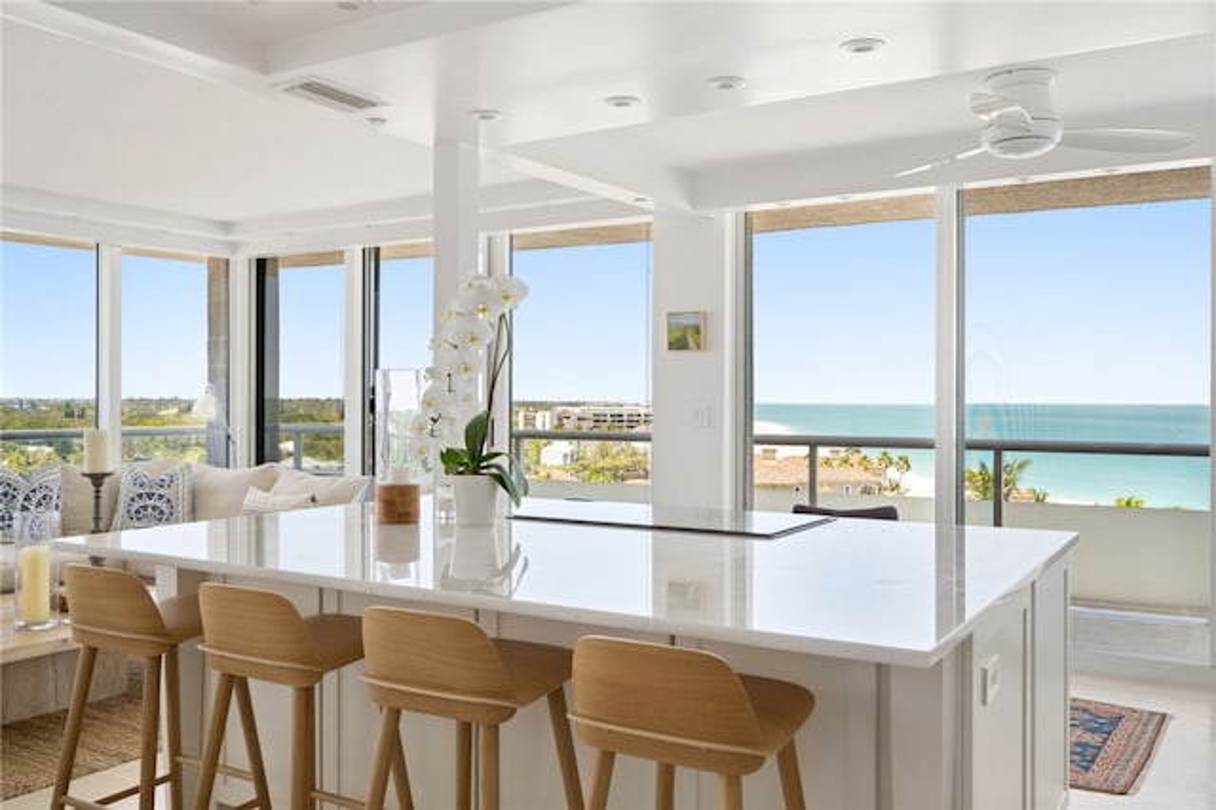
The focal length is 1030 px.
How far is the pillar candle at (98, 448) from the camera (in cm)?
449.6
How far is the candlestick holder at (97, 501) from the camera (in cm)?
466.4
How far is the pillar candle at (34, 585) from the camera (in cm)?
408.2
